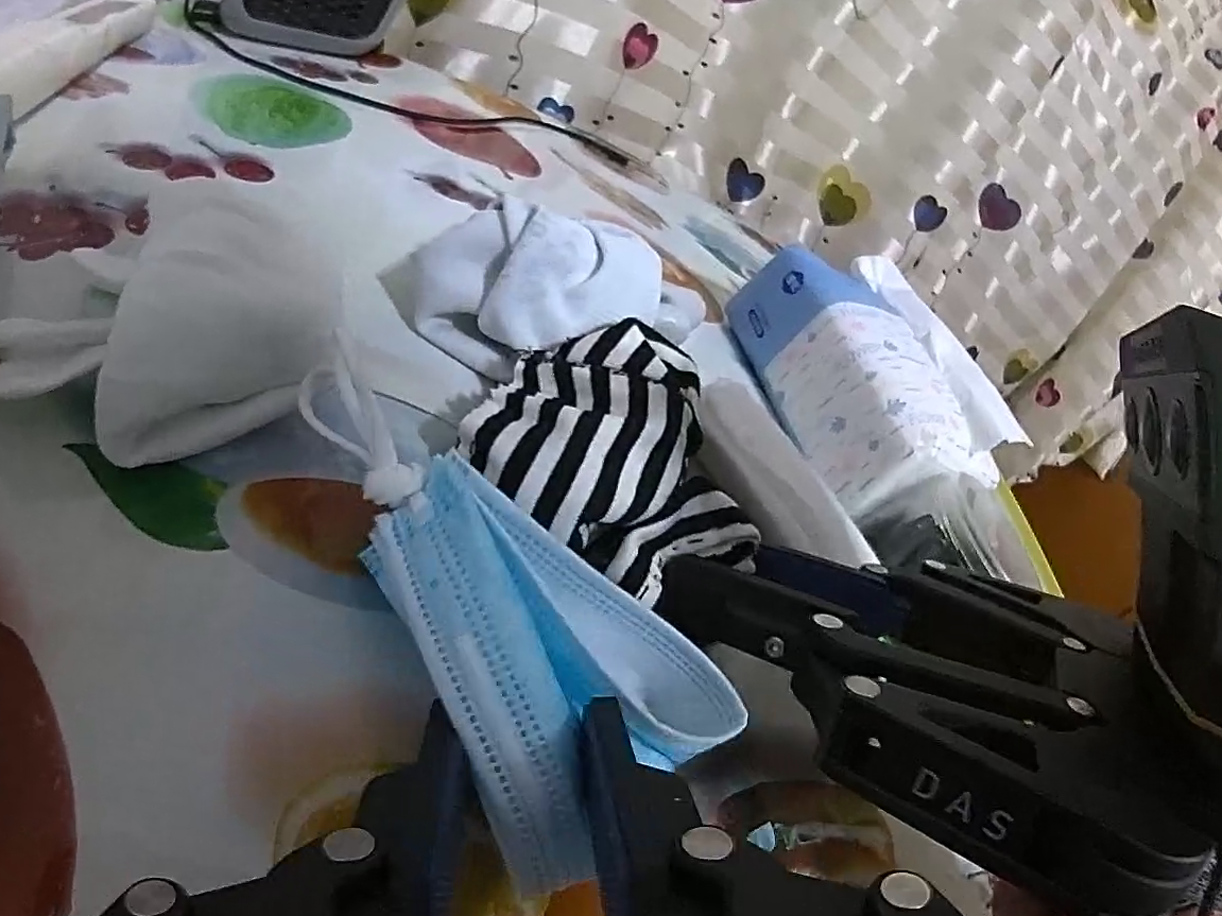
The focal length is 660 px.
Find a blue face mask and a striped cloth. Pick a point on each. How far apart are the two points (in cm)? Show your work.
Blue face mask: at (523, 635), depth: about 11.5 cm
Striped cloth: at (588, 438), depth: about 15.6 cm
Offset in the image plane: about 4.5 cm
Depth offset = 15.6 - 11.5 = 4.1 cm
Distance = sqrt(offset in the image plane^2 + depth offset^2) = sqrt(4.5^2 + 4.1^2) = 6.1 cm
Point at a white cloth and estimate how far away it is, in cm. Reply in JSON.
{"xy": [223, 318], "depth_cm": 11.6}
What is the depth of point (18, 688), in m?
0.092
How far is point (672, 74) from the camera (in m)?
0.511
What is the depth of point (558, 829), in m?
0.107
